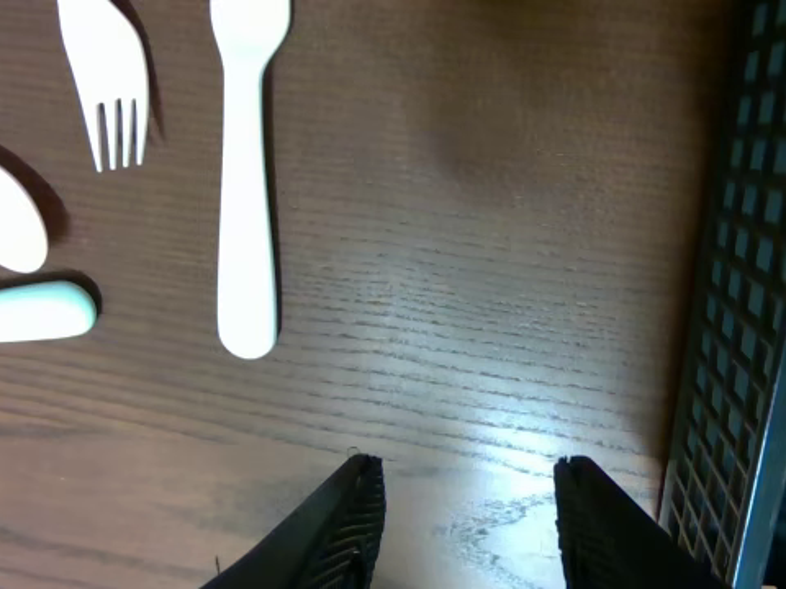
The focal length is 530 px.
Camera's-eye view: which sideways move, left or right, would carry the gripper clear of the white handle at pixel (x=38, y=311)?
Right.
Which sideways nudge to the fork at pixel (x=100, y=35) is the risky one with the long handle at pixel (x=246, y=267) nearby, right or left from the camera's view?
Right.
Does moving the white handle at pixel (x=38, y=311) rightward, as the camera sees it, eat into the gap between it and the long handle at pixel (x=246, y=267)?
Yes.
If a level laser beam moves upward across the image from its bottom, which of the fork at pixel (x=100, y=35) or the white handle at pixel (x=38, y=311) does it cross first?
The white handle.
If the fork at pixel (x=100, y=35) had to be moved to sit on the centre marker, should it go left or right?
Right.
